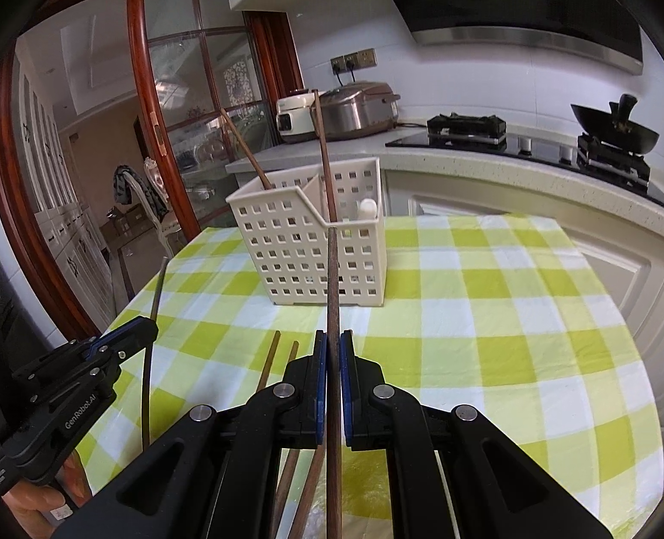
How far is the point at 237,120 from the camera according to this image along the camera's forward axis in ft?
3.871

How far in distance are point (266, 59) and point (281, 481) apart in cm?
165.7

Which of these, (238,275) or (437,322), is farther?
(238,275)

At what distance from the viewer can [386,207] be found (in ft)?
2.177

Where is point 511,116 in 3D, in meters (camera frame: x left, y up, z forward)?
(-0.666, 0.575, 0.691)

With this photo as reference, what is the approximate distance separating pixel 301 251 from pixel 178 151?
1.115 metres

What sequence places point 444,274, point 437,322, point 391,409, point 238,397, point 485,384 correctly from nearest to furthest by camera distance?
point 391,409 < point 485,384 < point 238,397 < point 437,322 < point 444,274

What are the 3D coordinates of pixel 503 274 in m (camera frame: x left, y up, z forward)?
(-0.223, -0.005, 0.292)

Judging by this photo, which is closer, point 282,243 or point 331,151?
point 282,243

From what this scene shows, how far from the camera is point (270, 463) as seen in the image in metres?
0.051

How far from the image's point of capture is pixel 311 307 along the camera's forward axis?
0.314 metres

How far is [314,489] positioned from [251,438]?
0.475 ft

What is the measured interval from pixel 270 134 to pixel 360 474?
157.9 centimetres

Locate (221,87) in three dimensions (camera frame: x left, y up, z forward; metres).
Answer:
(0.565, 0.936, 1.034)

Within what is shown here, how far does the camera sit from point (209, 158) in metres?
1.128

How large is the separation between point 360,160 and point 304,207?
3.60 inches

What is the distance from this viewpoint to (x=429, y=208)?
0.579 meters

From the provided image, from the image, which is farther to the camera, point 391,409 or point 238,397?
point 238,397

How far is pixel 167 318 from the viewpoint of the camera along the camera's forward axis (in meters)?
0.349

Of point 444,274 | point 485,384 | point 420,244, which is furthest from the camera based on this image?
point 420,244

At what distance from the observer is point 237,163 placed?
101.0 cm

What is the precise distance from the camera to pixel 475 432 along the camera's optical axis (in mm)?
56

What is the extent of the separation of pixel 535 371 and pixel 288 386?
230mm
